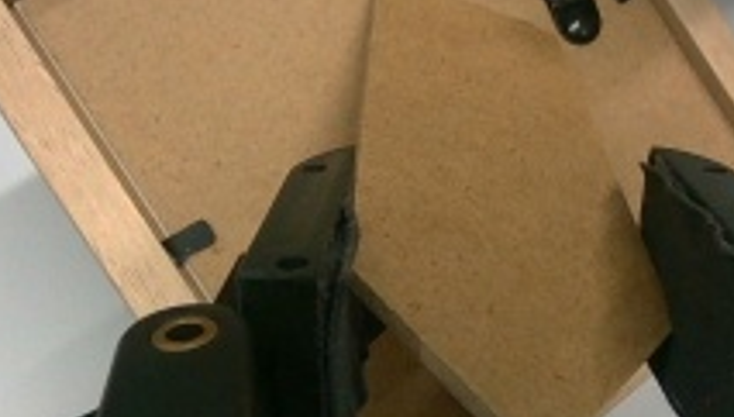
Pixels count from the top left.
(1) For this photo, is the surface at 553,311 or the surface at 535,136 closer to the camera? Tell me briefly.
Solution: The surface at 553,311 is the nearer one.
(2) Looking at this photo, what's the depth of the surface at 339,401? Tell me briefly.
Solution: I'd estimate 75 millimeters.
(3) How far from the camera would you say the surface at 725,356 is? Tell me briefly.
Solution: Approximately 72 millimeters.
